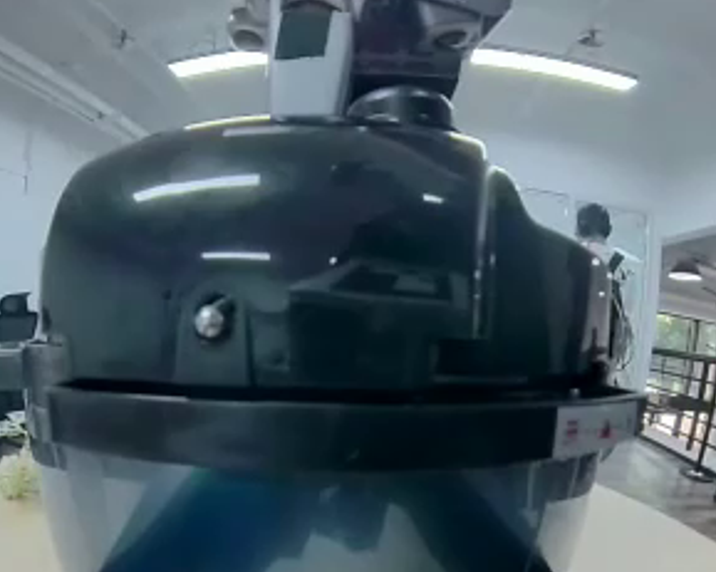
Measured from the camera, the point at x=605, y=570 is 24 cm away.
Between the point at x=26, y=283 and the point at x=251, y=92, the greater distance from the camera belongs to the point at x=251, y=92.
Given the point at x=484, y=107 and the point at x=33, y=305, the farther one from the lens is the point at x=484, y=107.
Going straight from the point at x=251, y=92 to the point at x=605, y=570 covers 475 cm.
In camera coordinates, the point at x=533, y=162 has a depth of 391 cm.
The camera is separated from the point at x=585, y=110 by 385 cm.
